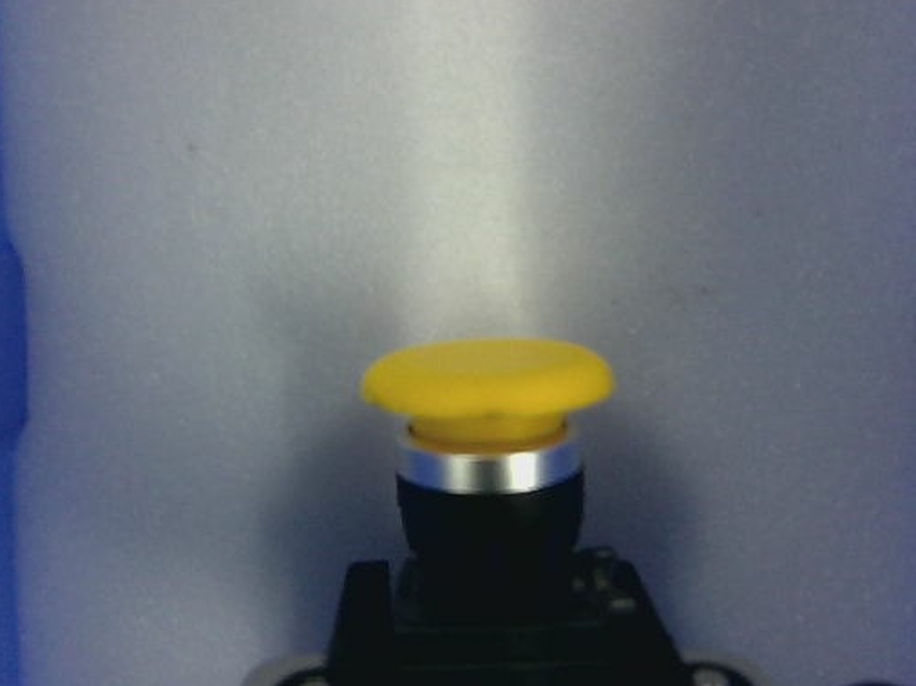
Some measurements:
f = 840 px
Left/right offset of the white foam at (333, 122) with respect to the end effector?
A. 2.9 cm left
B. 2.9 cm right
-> A
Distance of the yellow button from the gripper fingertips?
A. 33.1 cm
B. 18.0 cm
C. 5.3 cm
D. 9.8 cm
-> C
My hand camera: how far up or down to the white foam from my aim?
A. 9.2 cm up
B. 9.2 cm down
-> A
